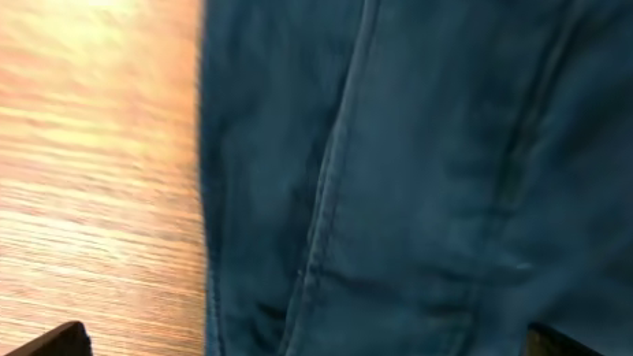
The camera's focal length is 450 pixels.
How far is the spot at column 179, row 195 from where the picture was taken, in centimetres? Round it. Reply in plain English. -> The spot at column 179, row 195 has a depth from the camera of 12 centimeters.
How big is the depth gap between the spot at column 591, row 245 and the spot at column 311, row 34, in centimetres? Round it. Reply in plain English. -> From the camera, the spot at column 591, row 245 is more distant than the spot at column 311, row 34 by 3 centimeters.
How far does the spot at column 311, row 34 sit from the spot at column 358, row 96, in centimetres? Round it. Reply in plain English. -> A string stretched from the spot at column 358, row 96 to the spot at column 311, row 34 would measure 2 centimeters.
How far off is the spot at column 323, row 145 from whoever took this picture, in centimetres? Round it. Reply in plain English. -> The spot at column 323, row 145 lies at roughly 12 centimeters from the camera.
